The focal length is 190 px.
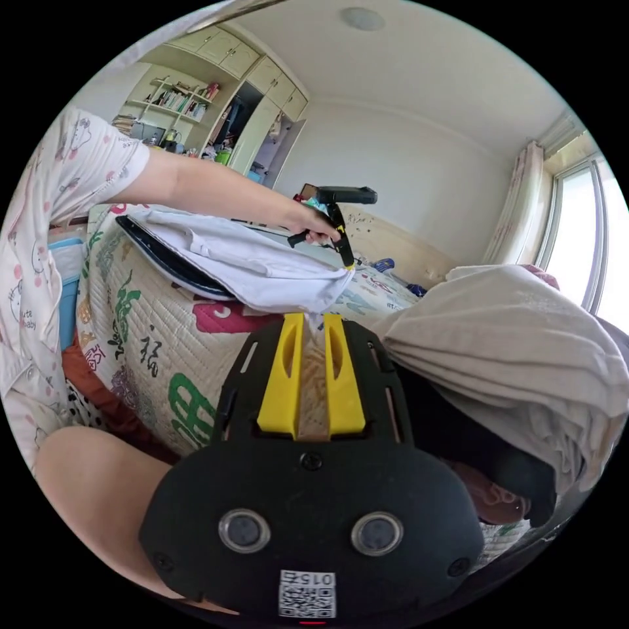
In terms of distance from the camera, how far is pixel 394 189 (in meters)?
2.74

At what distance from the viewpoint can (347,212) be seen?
3.11 m

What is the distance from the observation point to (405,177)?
8.463ft

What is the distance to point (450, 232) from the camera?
8.591 ft

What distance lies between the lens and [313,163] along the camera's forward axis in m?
3.03

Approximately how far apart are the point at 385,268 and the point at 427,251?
93.3cm

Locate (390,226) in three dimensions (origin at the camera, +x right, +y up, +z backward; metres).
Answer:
(1.443, 1.707, -2.972)

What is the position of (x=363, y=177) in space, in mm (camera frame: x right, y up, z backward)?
(980, 2716, -2853)

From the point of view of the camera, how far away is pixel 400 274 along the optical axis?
3.10 meters

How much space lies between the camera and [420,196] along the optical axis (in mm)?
2608

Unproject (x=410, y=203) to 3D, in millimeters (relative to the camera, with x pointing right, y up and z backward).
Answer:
(1801, 2123, -2724)

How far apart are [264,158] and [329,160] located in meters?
1.49

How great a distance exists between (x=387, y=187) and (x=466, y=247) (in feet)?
6.05

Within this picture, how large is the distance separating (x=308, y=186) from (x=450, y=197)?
277.7 centimetres

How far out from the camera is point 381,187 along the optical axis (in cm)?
281.6

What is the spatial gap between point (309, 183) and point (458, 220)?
298.0 centimetres

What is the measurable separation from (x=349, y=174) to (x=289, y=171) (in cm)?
129.2

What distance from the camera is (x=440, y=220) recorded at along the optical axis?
261.6 cm
